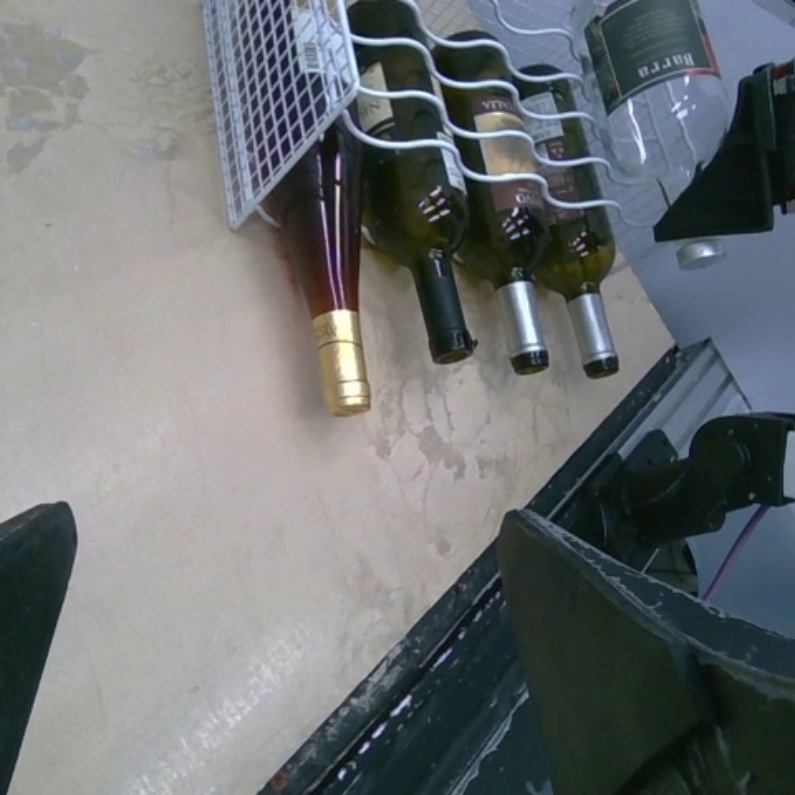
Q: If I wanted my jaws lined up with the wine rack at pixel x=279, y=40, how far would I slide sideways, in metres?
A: Left 0.019 metres.
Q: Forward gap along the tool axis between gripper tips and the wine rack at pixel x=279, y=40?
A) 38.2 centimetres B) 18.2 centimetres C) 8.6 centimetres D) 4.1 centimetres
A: A
